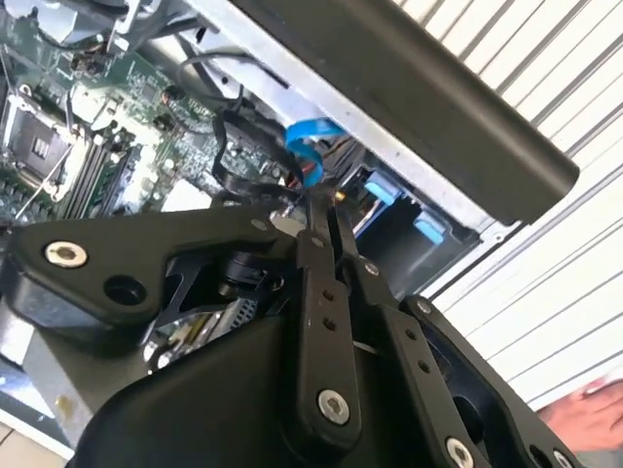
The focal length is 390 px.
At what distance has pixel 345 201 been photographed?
201mm

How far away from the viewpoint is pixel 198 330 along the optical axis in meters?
0.430

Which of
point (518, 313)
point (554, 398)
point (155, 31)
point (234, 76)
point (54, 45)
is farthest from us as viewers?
point (554, 398)

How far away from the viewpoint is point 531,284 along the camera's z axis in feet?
1.184

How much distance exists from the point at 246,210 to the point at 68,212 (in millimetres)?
379

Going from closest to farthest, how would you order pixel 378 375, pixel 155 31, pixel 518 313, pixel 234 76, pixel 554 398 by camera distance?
pixel 378 375 < pixel 155 31 < pixel 234 76 < pixel 518 313 < pixel 554 398

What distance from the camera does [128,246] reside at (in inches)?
3.15

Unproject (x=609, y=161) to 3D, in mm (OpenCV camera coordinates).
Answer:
(237, -56, 301)

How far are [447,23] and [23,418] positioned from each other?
489 millimetres

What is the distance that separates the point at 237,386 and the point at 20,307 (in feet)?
0.130

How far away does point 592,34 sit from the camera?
26.7cm

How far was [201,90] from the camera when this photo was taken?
1.098ft

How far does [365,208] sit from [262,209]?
96 millimetres

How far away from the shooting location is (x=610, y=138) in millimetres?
294

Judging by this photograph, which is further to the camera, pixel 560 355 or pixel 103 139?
pixel 560 355

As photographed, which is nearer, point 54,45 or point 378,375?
point 378,375

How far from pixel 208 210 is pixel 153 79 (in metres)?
0.279

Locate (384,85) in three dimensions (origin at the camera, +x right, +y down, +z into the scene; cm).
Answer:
(3.1, -6.0, 15.8)

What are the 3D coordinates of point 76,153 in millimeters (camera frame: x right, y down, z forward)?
(-231, -78, 377)

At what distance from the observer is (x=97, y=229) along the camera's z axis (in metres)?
0.080

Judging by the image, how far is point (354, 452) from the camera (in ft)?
0.216

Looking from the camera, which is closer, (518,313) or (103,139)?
(103,139)

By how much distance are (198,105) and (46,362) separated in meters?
0.303
